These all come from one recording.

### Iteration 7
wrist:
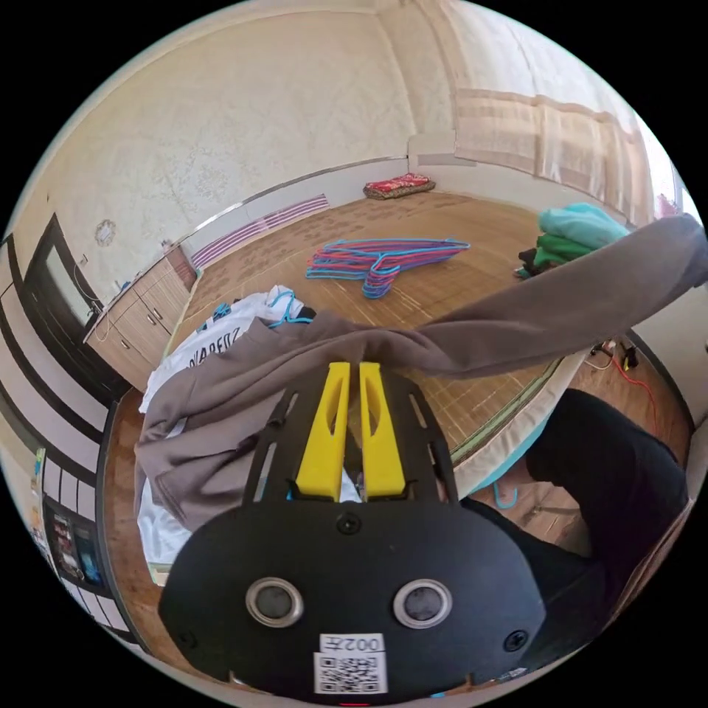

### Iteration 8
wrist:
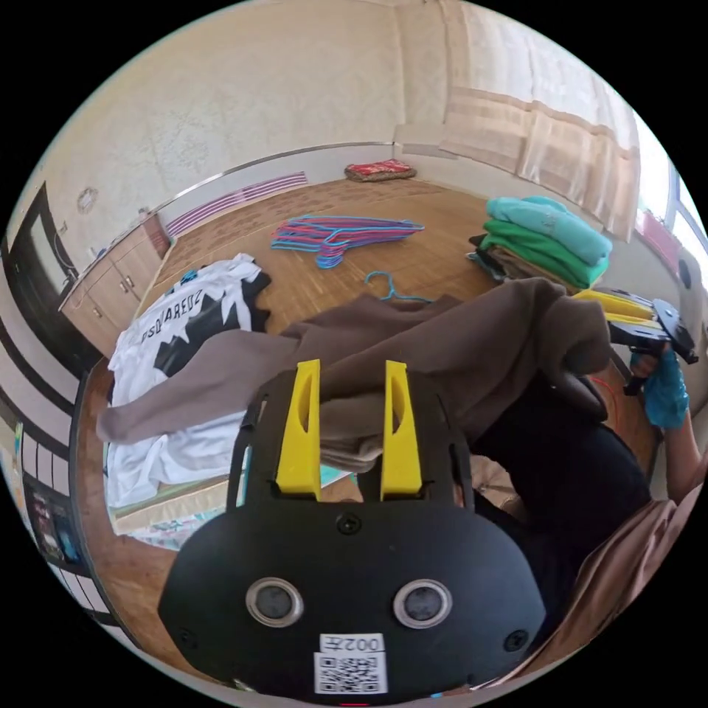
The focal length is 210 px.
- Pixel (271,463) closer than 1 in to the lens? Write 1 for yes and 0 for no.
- 0
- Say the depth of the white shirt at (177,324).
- 19.9 in
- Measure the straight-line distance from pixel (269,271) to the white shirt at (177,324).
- 13.9 in
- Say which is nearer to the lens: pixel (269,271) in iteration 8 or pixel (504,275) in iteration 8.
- Pixel (504,275) in iteration 8
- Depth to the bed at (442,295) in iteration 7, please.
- 20.7 in
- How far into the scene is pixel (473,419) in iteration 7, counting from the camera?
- 11.9 in
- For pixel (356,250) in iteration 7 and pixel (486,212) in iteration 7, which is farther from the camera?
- Pixel (486,212) in iteration 7
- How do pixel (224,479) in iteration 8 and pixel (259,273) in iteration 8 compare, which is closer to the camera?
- Pixel (224,479) in iteration 8
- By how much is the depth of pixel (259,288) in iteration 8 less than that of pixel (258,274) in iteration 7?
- 17.3 in
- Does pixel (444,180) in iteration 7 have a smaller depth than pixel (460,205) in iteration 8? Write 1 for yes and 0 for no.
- 0
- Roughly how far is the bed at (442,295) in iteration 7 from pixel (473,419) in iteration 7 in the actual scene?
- 14.0 in
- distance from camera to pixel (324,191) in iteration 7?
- 66.0 in
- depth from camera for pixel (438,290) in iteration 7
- 21.6 in
